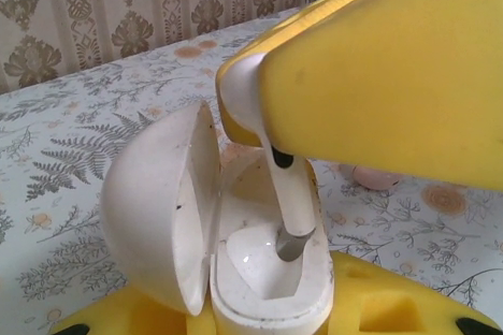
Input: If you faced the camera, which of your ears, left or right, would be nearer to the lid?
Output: Right.
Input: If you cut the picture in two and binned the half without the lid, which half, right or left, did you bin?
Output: Right.
